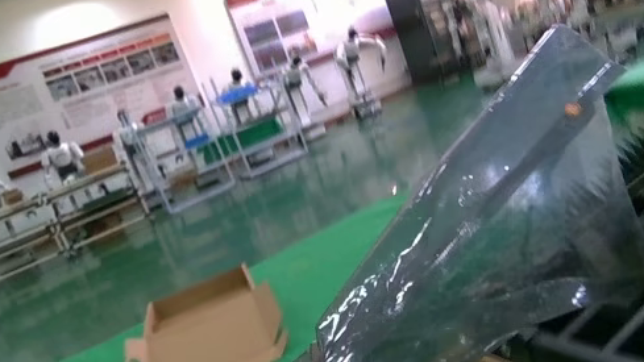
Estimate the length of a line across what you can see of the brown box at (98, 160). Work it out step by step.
True span ≈ 43.3 cm
Edges: (84, 166), (115, 154)
Span in the image = sqrt((115 - 84)^2 + (166 - 154)^2) = 33 px
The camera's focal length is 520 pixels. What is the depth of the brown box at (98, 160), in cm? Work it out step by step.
Distance = focal length * true span / span in the image = 520 * 43.3 / 33 = 682.3 cm
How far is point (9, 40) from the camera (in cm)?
779.6
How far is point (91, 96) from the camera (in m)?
8.25
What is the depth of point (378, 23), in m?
9.99
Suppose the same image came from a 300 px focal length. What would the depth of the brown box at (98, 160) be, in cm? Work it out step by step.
Distance = focal length * true span / span in the image = 300 * 43.3 / 33 = 393.6 cm
